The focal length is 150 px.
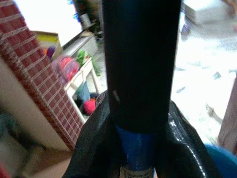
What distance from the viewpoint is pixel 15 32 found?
0.64 metres

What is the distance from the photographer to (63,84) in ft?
3.23

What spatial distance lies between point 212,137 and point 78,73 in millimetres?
956

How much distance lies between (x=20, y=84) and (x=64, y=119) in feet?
1.01

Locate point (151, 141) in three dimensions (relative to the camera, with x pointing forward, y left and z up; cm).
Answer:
(6.2, -1.4, -2.2)

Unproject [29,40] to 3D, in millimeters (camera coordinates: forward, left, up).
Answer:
(699, 408, 219)

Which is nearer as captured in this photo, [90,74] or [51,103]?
[51,103]

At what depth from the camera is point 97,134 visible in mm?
57

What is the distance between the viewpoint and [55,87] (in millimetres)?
836

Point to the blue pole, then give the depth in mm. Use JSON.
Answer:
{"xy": [138, 151], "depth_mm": 64}

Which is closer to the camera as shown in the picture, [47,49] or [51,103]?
[51,103]

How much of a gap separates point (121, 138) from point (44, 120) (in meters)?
0.92

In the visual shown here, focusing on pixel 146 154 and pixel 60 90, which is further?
pixel 60 90

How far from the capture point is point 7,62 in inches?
25.42

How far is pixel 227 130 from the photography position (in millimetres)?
754

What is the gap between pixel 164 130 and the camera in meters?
0.06

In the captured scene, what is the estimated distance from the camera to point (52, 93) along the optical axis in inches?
32.01

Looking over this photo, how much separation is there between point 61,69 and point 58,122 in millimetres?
348
